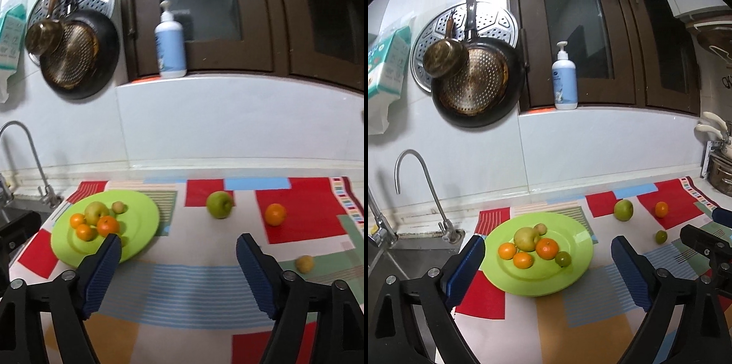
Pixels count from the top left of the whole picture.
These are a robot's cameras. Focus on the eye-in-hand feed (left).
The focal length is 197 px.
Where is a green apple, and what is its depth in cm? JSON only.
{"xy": [220, 204], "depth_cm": 34.1}
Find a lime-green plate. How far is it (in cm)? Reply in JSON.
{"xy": [141, 214], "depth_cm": 37.0}
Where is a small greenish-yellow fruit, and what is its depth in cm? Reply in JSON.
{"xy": [304, 263], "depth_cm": 22.2}
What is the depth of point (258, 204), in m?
0.380
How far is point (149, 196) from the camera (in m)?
0.432
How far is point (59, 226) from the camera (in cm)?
34.4
